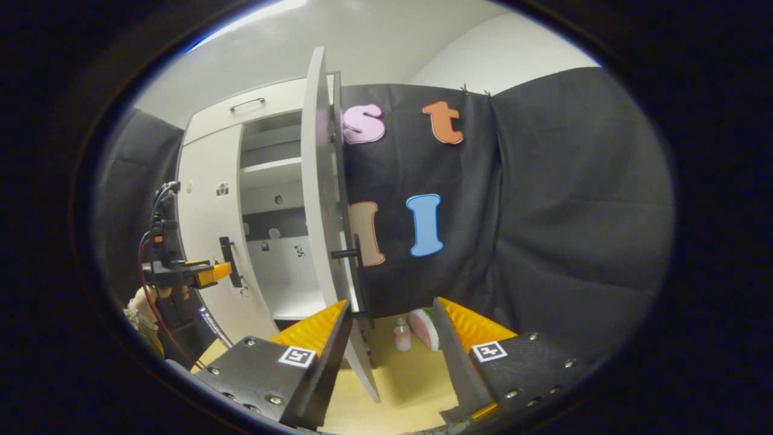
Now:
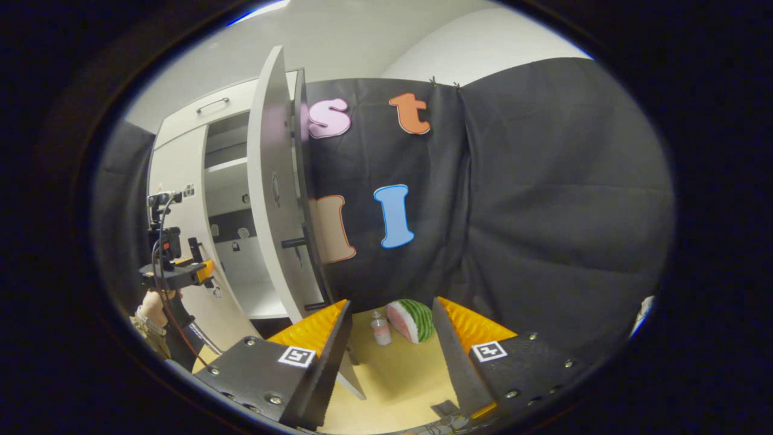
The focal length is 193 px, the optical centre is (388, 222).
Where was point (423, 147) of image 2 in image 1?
[456, 157]
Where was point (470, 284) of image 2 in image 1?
[492, 296]
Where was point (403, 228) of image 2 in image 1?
[433, 238]
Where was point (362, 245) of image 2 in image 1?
[391, 252]
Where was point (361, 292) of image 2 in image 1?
[387, 298]
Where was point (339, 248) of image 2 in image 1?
[369, 254]
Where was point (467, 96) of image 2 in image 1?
[498, 106]
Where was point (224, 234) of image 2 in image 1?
[254, 234]
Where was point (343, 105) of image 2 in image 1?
[377, 111]
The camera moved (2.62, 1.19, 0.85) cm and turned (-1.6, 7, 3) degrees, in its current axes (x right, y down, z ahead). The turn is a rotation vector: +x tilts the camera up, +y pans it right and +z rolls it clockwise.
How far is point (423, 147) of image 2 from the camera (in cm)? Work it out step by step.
In image 1: (456, 157)
Lens distortion: too large to triangulate
Estimated depth ~ 63.6 cm
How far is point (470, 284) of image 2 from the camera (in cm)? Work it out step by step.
In image 1: (492, 296)
Lens distortion: too large to triangulate
Estimated depth ~ 74.5 cm
